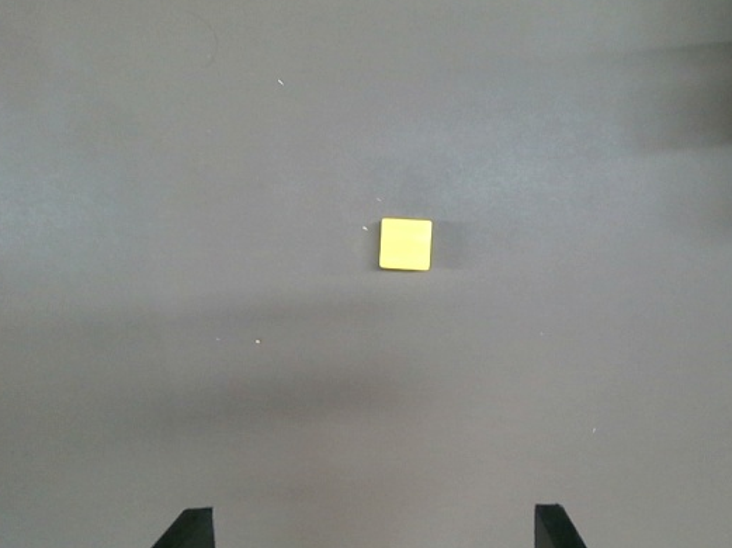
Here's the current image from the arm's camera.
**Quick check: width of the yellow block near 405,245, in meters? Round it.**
0.05 m

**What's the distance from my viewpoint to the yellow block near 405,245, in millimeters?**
538 mm

